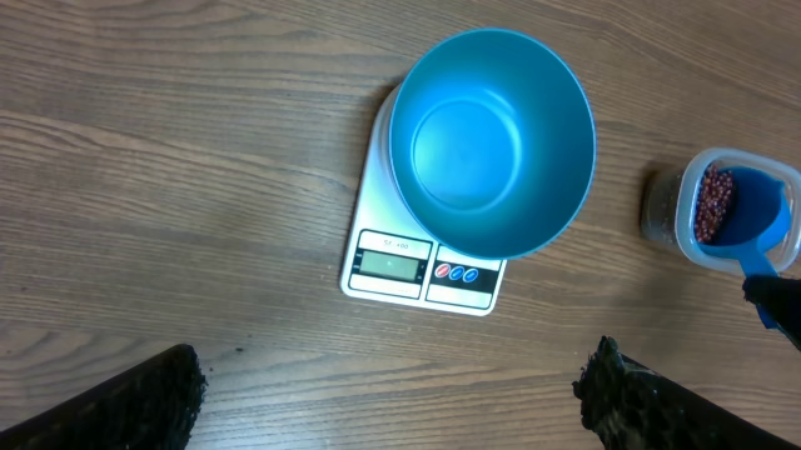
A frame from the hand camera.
- what is distance of the deep blue bowl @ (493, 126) to the camera
Roughly is fine.
- roughly 0.37 metres
- Distance between end-effector fingertips and the small blue scoop? Roughly is fine.
- roughly 0.45 metres
- Is the gripper more to the left than the deep blue bowl is? True or false?
- true
